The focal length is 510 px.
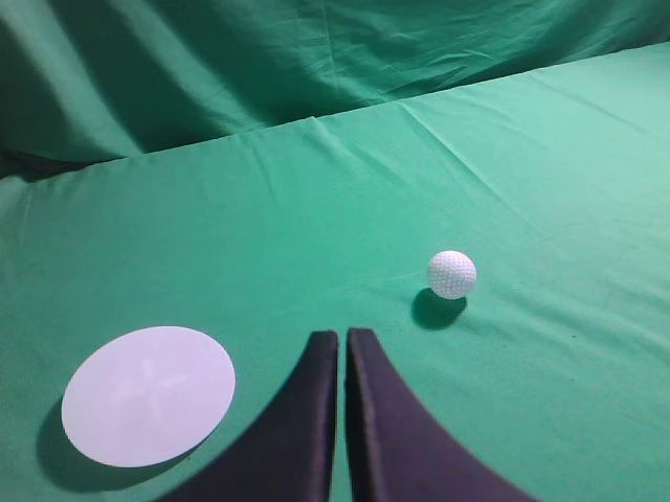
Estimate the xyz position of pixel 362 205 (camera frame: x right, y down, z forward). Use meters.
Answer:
(0.030, -0.031, 0.559)

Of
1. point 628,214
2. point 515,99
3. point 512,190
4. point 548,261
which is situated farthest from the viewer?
point 515,99

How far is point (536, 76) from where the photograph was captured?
2.607 feet

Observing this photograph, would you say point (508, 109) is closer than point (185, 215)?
No

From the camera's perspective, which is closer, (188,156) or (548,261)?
(548,261)

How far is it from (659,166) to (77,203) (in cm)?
66.0

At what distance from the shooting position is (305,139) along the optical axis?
0.70m

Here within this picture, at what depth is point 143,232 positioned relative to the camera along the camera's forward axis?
55.5cm

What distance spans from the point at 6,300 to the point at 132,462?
246 mm

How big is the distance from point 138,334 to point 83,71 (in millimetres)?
405

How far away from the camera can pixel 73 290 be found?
1.604 ft

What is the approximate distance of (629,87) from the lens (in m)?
0.73

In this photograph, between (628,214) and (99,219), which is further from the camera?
(99,219)

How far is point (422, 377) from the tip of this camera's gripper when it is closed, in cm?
27.2

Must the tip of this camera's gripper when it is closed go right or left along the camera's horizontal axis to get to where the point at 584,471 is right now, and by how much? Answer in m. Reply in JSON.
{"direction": "right", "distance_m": 0.148}

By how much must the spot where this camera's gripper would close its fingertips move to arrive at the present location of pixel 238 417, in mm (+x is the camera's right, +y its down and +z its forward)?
(-70, 97, 242)

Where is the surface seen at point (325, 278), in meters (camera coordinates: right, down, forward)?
(-0.009, 0.041, 0.470)

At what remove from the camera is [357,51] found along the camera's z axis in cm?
76.0

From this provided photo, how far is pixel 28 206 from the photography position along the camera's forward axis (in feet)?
2.03

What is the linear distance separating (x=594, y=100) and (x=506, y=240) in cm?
34.8

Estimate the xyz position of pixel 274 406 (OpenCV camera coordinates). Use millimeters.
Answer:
(-10, 28, 84)

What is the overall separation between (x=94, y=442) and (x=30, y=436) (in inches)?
2.23

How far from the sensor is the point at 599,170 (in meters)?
0.57

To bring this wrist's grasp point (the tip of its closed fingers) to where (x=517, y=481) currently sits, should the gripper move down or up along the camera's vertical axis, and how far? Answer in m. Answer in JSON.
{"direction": "down", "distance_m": 0.117}

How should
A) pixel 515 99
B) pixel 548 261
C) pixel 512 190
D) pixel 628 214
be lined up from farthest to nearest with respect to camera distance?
pixel 515 99
pixel 512 190
pixel 628 214
pixel 548 261

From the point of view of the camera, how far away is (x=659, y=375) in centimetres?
35.9

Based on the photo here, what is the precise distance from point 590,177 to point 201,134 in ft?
1.67
